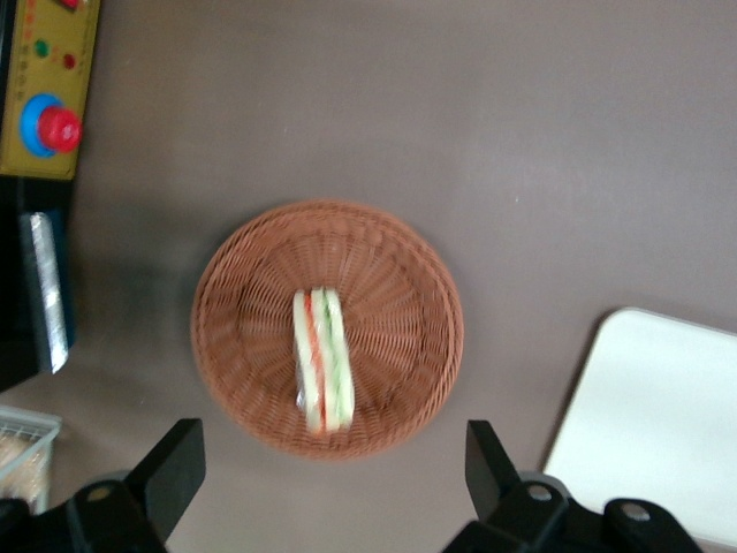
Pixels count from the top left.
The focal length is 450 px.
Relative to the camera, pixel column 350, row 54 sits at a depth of 470 millimetres.
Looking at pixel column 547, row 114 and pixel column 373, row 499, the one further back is pixel column 373, row 499.
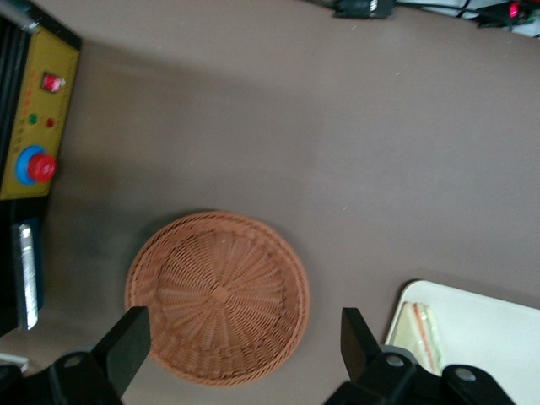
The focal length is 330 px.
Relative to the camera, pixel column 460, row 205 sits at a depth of 556 millimetres.
